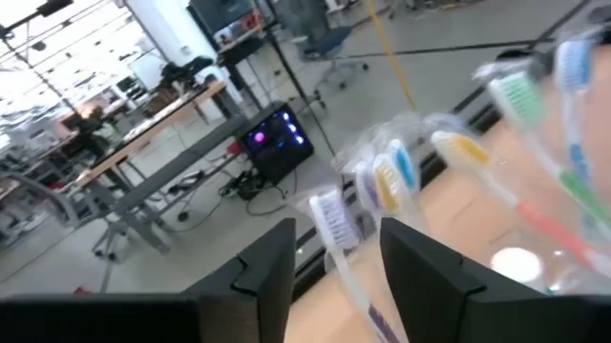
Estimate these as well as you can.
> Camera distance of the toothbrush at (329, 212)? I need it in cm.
Approx. 15.4 cm.
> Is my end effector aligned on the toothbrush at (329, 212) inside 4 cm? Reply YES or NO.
YES.
